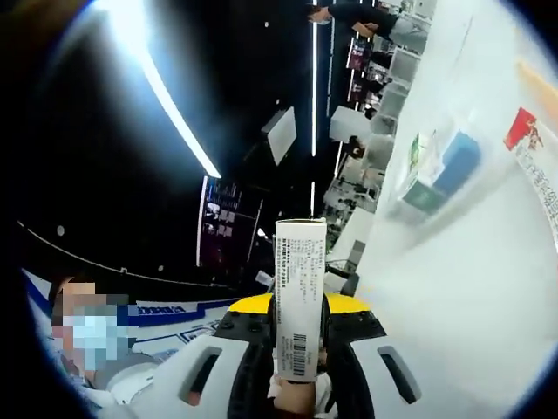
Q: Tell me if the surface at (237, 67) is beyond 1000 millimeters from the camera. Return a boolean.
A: True
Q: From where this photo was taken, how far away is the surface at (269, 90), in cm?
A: 269.4 centimeters.
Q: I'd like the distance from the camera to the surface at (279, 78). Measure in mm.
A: 2693 millimeters.
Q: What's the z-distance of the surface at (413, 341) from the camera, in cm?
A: 13.4 centimeters.
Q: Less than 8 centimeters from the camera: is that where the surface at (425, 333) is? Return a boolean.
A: False
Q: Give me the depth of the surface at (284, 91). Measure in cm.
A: 299.9 centimeters.
